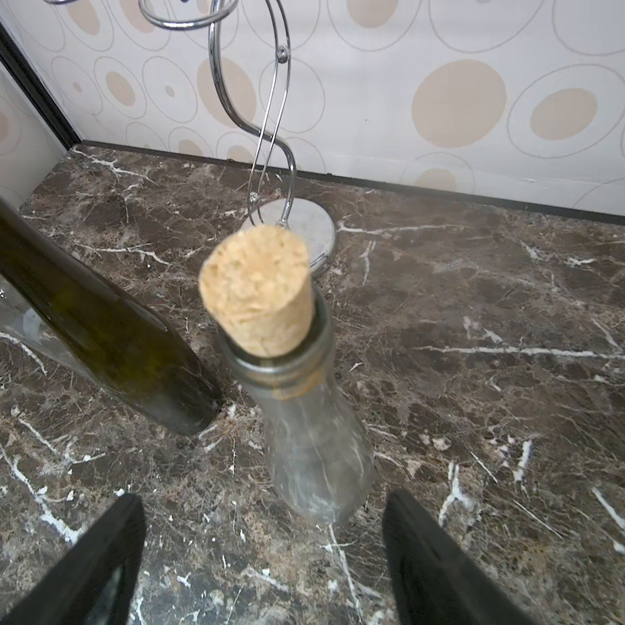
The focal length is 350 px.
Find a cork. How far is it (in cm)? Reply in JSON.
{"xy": [256, 291], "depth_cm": 6.5}
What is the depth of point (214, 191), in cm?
59.6
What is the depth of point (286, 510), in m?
0.348
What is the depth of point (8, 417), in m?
0.465
